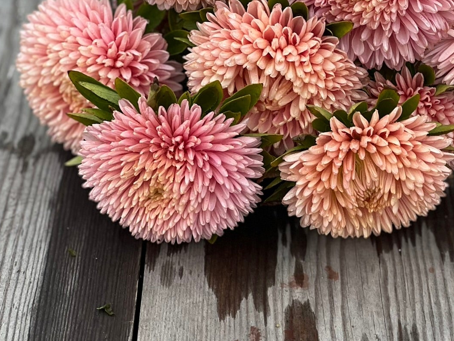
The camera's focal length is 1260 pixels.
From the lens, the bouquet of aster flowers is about 52.4 centimetres away.
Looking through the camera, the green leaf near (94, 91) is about 54.2 centimetres away.
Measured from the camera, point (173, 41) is 57.4 centimetres away.
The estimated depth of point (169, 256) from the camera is 58.3 centimetres.
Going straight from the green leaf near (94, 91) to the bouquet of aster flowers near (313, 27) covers 10.0 centimetres.
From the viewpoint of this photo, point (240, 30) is 52.3 centimetres away.
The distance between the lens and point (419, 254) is 58.6 centimetres.
